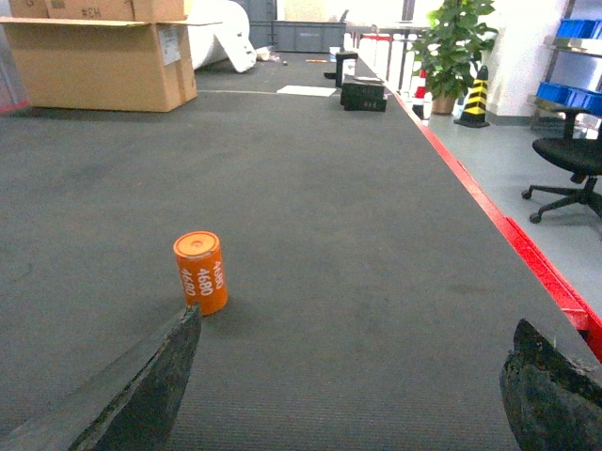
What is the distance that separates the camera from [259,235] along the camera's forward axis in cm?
56.3

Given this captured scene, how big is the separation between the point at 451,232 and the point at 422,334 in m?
0.238

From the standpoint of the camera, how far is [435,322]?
1.357 ft

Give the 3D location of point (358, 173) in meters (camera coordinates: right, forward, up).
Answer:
(0.106, 0.789, 0.128)

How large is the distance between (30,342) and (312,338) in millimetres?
283

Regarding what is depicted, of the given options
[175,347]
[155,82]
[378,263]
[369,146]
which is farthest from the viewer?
[155,82]

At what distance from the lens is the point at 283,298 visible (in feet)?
1.443

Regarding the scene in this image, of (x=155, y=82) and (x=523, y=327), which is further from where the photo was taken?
(x=155, y=82)

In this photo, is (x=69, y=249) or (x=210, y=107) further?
(x=210, y=107)

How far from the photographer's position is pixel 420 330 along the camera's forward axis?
0.403 metres

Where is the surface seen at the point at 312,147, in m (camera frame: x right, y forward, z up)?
(0.012, 0.920, 0.211)

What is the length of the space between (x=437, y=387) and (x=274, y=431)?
5.98 inches

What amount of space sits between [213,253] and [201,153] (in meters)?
0.550

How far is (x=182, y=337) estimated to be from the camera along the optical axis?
9.0 centimetres

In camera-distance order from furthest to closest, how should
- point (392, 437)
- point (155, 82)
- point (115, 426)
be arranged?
point (155, 82) → point (392, 437) → point (115, 426)

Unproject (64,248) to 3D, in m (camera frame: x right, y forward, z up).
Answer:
(-0.336, 0.519, -0.019)

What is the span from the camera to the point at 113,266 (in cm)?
48.6

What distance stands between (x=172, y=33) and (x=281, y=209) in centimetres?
87.6

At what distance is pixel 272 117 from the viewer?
1150mm

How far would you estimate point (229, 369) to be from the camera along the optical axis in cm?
35.4

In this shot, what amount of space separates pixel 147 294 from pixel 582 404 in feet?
1.444

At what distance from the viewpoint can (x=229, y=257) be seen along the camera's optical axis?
1.662ft

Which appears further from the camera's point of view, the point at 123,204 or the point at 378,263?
the point at 123,204
